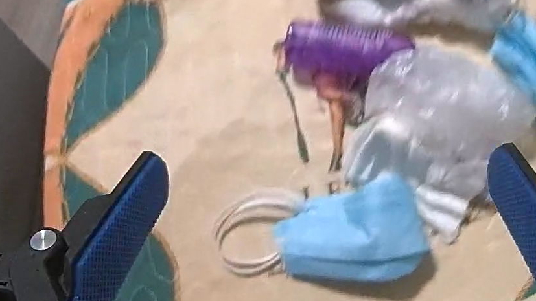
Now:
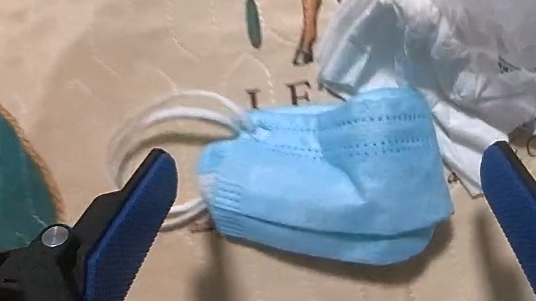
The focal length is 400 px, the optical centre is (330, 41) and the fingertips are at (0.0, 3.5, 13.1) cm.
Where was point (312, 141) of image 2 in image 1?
[341, 212]
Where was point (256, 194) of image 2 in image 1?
[309, 244]
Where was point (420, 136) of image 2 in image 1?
[403, 203]
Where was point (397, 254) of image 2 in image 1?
[395, 273]
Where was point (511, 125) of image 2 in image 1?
[469, 195]
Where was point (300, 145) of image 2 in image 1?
[334, 215]
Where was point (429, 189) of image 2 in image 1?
[411, 232]
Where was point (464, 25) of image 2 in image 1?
[426, 139]
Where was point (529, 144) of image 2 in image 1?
[486, 207]
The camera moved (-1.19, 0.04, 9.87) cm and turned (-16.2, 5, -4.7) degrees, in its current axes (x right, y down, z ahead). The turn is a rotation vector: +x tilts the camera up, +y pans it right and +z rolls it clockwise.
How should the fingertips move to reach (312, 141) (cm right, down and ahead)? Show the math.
Same point in image 1: (341, 212)
Lens distortion: too large to triangulate
Depth ≈ 12.4 cm
Right of the camera = (x − centre x) × depth ÷ focal length = (312 − 330) × 12.4 ÷ 400 = -0.6 cm
Down from the camera = (y − centre y) × depth ÷ focal length = (141 − 41) × 12.4 ÷ 400 = 3.1 cm
From the fingertips = (right, down, depth) − fingertips = (-0.6, 3.1, 12.4) − (0.0, 3.5, 13.1) = (-0.6, -0.4, -0.7) cm
Would the fingertips close on that exact spot? yes
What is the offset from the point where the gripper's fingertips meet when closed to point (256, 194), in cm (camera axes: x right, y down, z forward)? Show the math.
Same point in image 1: (309, 244)
Lens distortion: too large to triangulate
Depth ≈ 11.9 cm
Right of the camera ≈ -2.3 cm
Down from the camera ≈ 4.9 cm
From the fingertips = (right, down, depth) − fingertips = (-2.3, 4.9, 11.9) − (0.0, 3.5, 13.1) = (-2.3, 1.4, -1.2) cm
Would the fingertips close on that exact spot? maybe
